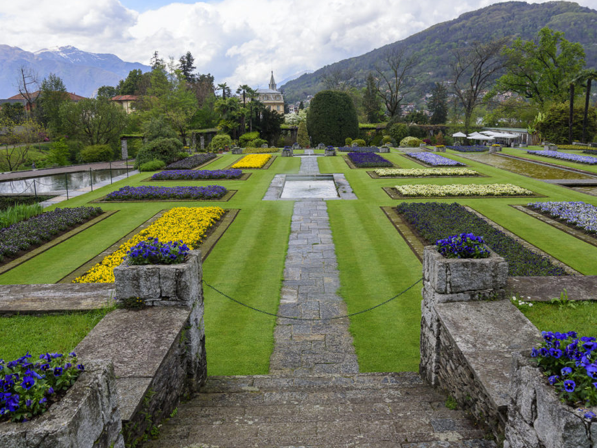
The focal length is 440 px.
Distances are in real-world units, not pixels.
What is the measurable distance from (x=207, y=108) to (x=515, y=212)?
54578mm

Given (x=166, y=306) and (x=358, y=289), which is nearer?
(x=166, y=306)

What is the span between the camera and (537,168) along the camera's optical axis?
1007 inches

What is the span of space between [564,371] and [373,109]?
58493 mm

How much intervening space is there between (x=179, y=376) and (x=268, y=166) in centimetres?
2474

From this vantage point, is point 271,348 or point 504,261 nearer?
point 504,261

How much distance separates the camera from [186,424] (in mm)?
4232

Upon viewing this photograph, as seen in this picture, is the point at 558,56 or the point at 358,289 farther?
the point at 558,56

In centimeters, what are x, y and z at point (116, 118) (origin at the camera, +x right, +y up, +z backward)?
(-1741, 1009, -4256)

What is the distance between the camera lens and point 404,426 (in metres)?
3.95

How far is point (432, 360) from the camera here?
5.16 m

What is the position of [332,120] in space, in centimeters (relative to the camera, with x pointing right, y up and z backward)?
(334, 1022, -4270)

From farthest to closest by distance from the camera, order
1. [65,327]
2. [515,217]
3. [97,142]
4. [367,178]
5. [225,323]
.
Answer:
1. [97,142]
2. [367,178]
3. [515,217]
4. [225,323]
5. [65,327]

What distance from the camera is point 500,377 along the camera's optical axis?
12.4 ft

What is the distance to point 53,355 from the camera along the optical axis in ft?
10.0

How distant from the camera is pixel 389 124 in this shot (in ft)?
161

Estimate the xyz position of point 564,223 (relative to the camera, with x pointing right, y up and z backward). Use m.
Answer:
(8.06, 0.02, -12.90)

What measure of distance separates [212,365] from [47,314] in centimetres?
230

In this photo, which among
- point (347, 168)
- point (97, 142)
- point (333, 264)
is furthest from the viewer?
point (97, 142)

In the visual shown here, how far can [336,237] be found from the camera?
12.4m

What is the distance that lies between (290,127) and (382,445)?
53428mm

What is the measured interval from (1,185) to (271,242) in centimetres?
1965

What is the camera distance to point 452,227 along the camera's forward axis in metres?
11.9
